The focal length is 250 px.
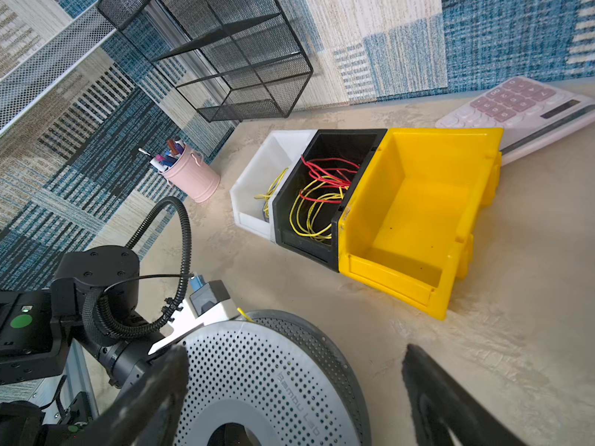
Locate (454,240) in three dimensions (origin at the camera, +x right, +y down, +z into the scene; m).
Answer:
(0.135, 0.014, 0.218)

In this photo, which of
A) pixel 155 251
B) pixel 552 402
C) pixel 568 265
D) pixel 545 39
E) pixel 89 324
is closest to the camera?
pixel 552 402

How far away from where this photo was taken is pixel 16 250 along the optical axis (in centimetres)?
55.7

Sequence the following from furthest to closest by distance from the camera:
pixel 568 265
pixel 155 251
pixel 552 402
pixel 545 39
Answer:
pixel 155 251
pixel 545 39
pixel 568 265
pixel 552 402

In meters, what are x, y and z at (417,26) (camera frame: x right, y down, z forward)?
(0.186, -0.287, 0.389)

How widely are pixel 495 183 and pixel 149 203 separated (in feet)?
2.585

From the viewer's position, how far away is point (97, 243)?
659 millimetres

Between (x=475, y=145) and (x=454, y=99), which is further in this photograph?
(x=454, y=99)

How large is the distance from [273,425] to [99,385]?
1.637ft

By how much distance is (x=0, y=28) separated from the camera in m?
0.483

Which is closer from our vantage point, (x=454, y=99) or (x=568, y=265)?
(x=568, y=265)

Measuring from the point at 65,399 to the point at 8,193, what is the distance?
426mm

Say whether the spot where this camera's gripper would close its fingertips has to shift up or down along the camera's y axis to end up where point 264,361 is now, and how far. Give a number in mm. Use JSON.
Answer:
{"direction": "down", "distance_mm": 57}

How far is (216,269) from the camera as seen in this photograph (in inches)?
19.28

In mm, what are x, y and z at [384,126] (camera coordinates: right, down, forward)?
(154, -162, 448)

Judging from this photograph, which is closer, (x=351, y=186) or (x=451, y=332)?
(x=451, y=332)

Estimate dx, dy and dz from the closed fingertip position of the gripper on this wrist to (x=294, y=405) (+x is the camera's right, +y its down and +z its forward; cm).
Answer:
(-0.1, 8.1, 9.9)

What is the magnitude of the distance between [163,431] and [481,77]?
536mm

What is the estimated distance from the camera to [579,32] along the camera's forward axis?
30.7cm

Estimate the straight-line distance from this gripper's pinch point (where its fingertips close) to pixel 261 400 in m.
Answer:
0.138

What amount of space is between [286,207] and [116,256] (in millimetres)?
220

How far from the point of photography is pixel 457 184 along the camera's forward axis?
31.2cm

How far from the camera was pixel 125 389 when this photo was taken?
26.3 cm

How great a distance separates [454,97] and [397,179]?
185 millimetres

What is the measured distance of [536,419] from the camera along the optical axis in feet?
0.651

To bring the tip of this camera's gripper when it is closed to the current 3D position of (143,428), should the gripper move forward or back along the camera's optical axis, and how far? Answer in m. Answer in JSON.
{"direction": "back", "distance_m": 0.025}

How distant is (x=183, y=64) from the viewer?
72.3 centimetres
